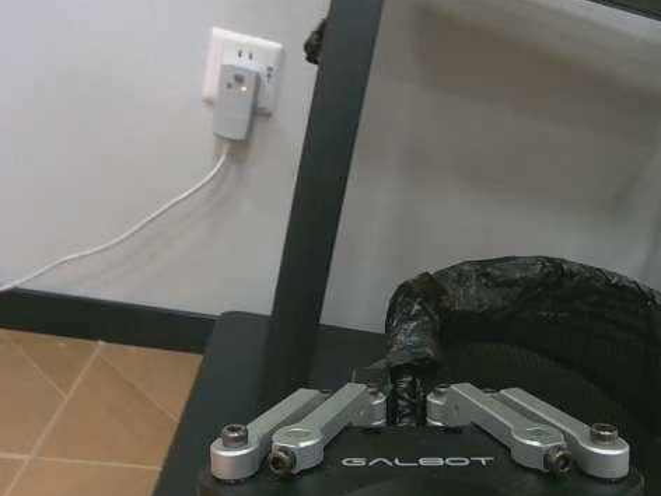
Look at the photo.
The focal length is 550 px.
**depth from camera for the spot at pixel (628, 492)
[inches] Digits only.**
5.1

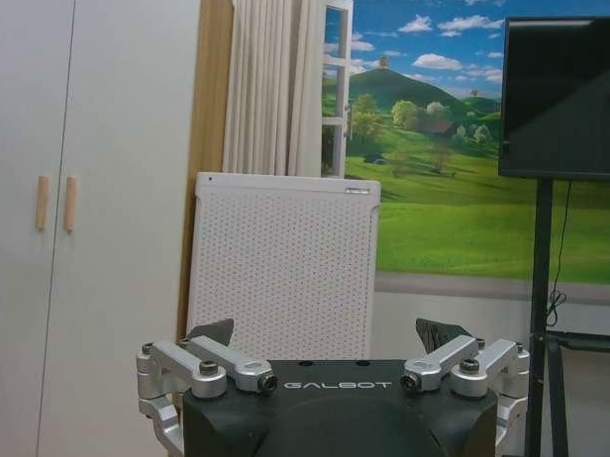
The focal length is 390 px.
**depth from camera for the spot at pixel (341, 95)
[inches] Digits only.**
65.1

